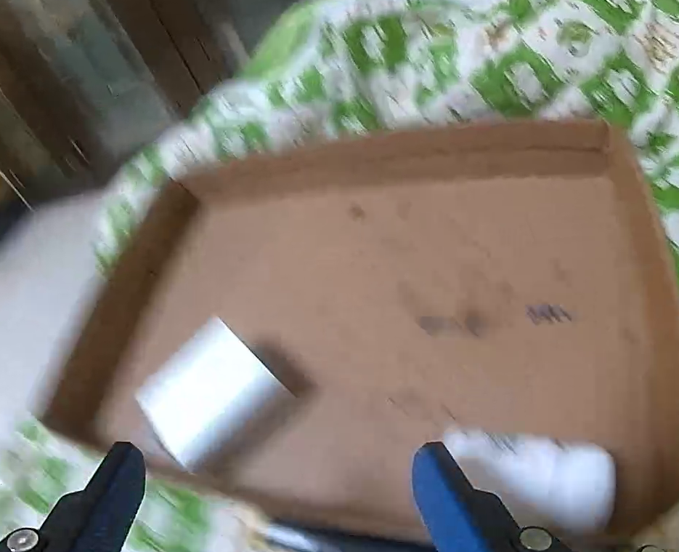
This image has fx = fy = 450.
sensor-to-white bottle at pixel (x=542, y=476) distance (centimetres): 12.0
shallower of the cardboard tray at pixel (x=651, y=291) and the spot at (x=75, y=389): cardboard tray at pixel (x=651, y=291)
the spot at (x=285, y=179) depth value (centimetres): 30.0
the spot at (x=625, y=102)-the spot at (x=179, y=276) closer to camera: spot at (x=625, y=102)
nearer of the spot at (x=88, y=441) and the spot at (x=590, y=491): spot at (x=590, y=491)
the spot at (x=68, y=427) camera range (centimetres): 21.1
